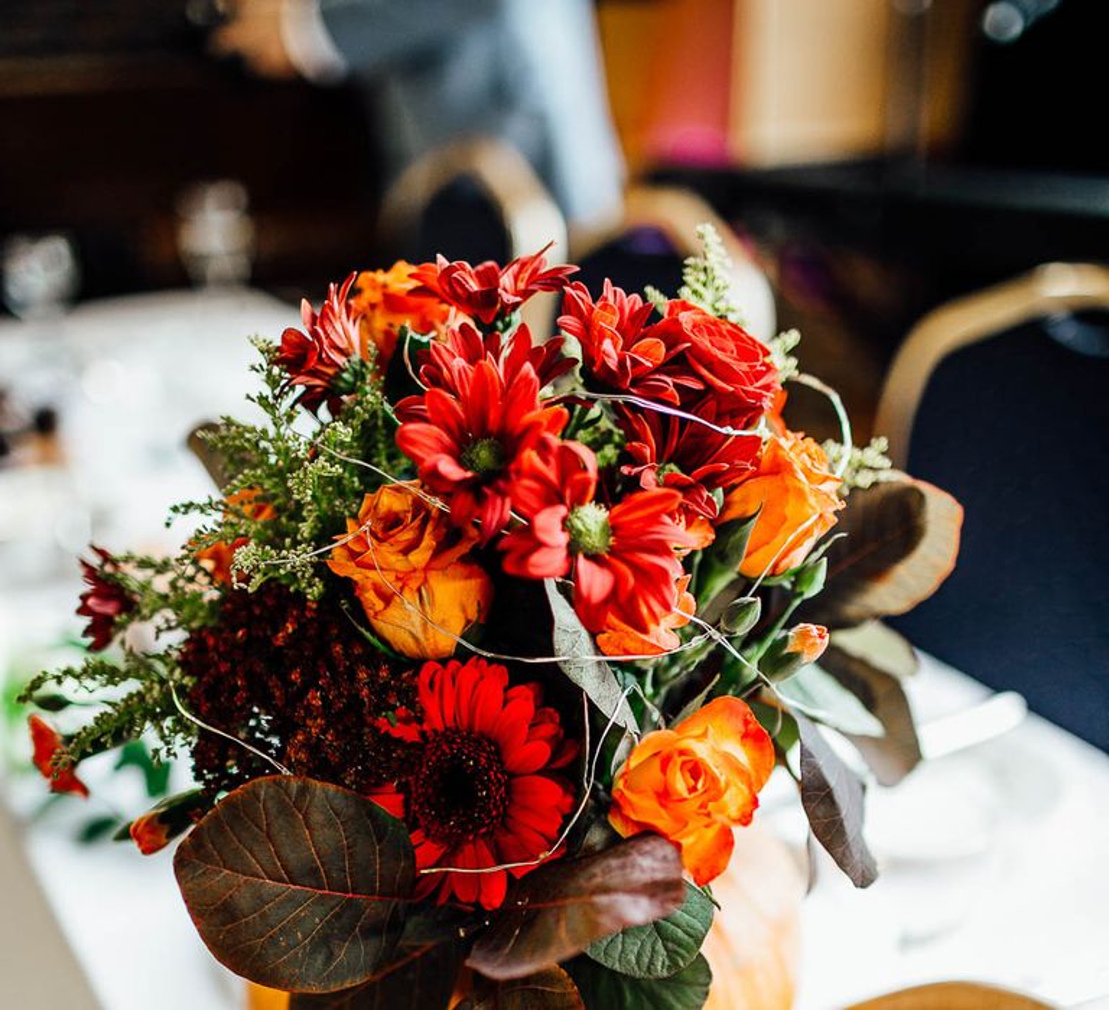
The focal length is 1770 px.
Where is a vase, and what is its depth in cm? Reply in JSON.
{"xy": [732, 932], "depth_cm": 62.5}
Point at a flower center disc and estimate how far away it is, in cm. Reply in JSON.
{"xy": [459, 788], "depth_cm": 56.9}
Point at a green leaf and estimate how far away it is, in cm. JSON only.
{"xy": [298, 882], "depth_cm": 56.2}
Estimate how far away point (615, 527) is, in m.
0.523
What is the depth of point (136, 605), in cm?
64.5
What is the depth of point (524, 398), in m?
0.531
